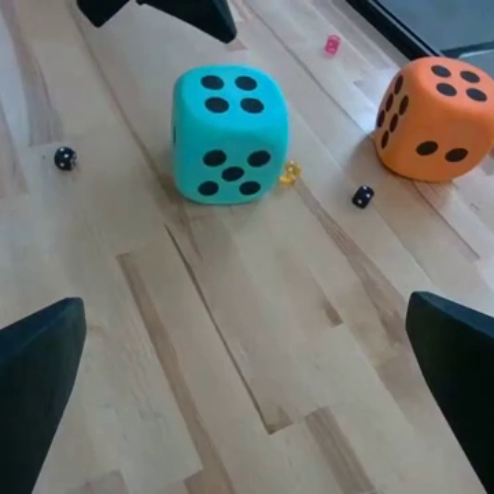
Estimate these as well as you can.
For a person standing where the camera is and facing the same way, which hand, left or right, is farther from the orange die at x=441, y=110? left
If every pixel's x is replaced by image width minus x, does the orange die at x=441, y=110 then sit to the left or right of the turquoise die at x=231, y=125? left
